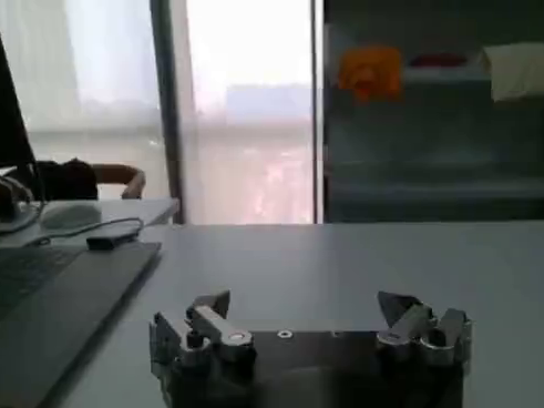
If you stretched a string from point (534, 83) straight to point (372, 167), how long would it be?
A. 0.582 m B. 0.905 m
A. 0.582 m

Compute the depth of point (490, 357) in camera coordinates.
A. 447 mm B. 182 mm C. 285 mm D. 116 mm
C. 285 mm

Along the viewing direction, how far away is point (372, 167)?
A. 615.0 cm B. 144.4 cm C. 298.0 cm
B. 144.4 cm

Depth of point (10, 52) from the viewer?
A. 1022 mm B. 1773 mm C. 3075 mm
B. 1773 mm

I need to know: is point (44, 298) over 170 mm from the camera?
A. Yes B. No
A. Yes

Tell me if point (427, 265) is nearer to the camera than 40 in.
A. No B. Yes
B. Yes

